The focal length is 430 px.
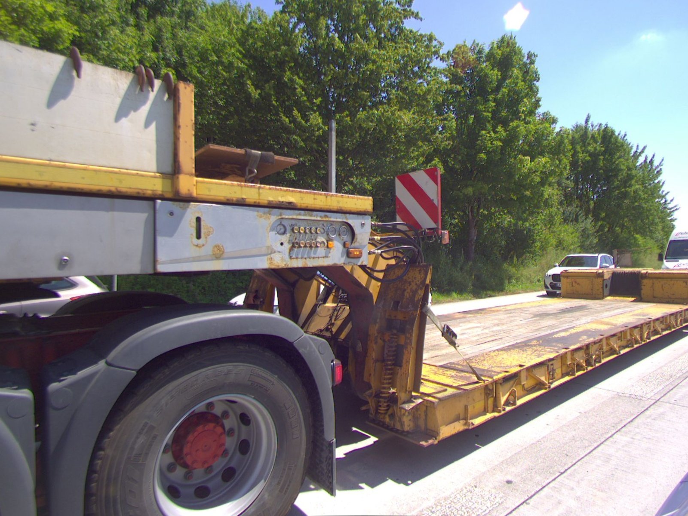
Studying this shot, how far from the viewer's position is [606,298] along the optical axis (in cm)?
920

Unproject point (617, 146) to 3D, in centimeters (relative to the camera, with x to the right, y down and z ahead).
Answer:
(2264, -887, 3412)

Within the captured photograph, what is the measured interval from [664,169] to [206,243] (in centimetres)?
4468

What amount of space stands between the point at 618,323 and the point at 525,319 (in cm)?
119

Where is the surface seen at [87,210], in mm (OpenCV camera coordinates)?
(-2250, -406, 3877)

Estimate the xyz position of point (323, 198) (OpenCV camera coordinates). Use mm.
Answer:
(-115, -317, 2376)

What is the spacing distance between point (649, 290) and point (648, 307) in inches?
79.2

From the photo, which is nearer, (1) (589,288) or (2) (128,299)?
(2) (128,299)

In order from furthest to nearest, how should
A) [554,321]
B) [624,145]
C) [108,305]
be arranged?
[624,145]
[554,321]
[108,305]

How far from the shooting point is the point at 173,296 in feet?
12.0

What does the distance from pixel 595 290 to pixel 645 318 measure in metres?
4.11

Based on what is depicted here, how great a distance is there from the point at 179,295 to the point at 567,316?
5500mm

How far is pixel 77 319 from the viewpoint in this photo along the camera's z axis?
121 inches

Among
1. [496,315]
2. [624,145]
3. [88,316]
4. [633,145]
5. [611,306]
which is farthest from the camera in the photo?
[633,145]

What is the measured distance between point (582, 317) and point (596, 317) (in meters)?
0.21

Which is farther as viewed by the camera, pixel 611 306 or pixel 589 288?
pixel 589 288

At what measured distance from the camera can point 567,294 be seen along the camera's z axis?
1000 cm

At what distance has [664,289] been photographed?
28.3 feet

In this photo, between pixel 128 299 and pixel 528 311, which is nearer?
pixel 128 299

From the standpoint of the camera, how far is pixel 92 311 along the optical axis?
314cm

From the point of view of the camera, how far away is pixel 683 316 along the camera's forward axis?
735 centimetres

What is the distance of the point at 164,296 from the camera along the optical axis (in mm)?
3641

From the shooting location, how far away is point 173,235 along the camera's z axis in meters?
2.09
